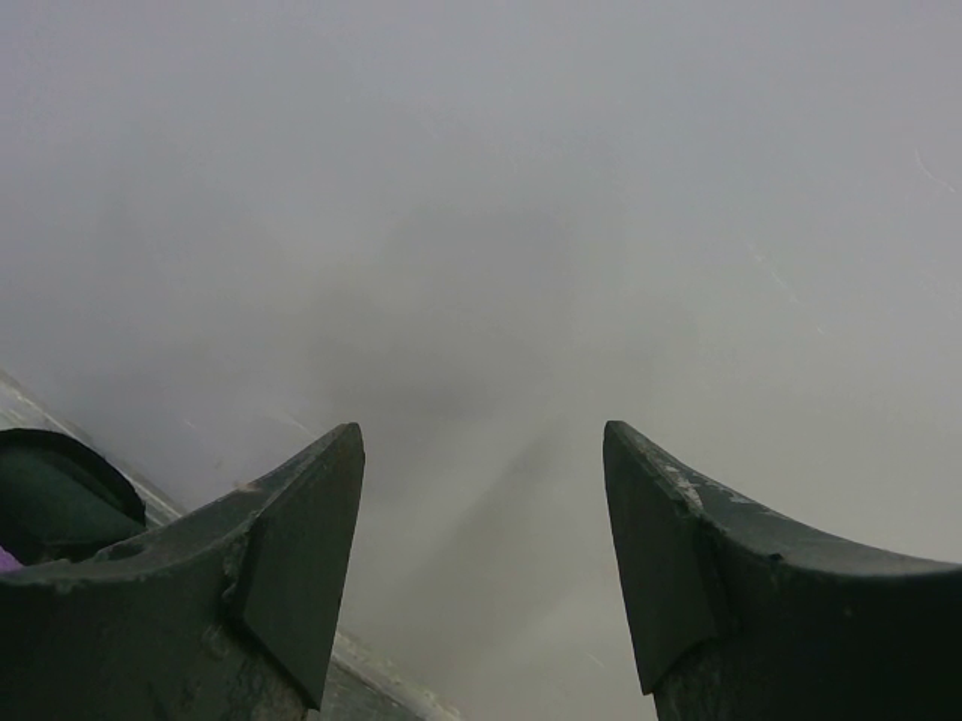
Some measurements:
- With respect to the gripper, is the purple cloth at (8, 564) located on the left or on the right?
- To center on the purple cloth at (8, 564), the arm must translate left.
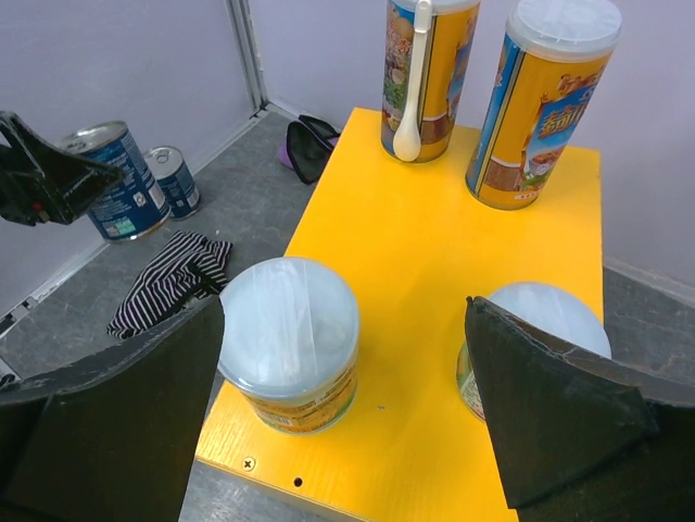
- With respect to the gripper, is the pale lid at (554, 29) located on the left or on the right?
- To center on the pale lid at (554, 29), the arm must translate right.
